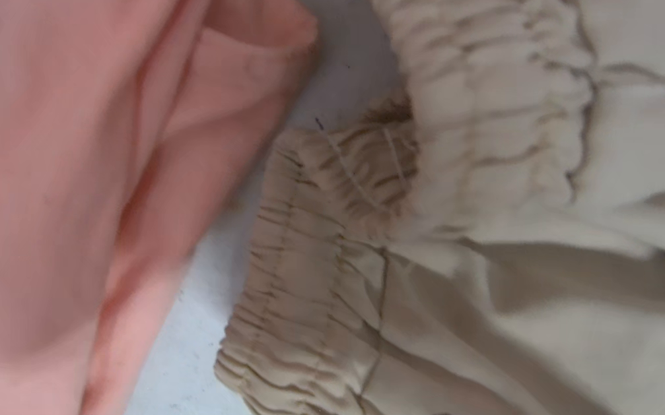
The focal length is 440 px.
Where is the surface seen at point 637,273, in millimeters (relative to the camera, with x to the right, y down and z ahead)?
(79, 16, 132)

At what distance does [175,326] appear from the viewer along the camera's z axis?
5.88 inches

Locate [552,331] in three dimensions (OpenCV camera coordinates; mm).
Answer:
(59, 32, 133)

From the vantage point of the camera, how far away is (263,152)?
143mm

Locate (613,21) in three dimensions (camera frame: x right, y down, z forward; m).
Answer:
(0.053, -0.033, 0.093)

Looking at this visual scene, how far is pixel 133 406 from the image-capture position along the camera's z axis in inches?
5.99

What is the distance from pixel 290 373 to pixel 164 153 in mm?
74

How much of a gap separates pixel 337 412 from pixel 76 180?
0.100 meters

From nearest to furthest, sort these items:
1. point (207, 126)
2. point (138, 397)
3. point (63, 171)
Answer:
point (63, 171) < point (207, 126) < point (138, 397)

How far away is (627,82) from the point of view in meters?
0.096

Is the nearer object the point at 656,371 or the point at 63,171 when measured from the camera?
the point at 63,171

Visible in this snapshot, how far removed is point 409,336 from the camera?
0.460 ft

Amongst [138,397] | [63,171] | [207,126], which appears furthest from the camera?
[138,397]

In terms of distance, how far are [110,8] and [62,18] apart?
1.2 cm

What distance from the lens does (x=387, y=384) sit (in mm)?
141

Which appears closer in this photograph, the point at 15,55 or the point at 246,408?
the point at 15,55

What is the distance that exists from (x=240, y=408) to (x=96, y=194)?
0.090 m

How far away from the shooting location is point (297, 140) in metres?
0.133

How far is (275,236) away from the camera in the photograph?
0.138 meters

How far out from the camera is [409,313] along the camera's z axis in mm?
140

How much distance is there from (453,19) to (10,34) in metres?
0.104

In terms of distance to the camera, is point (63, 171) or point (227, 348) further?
point (227, 348)

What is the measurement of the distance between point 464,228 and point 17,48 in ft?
0.390
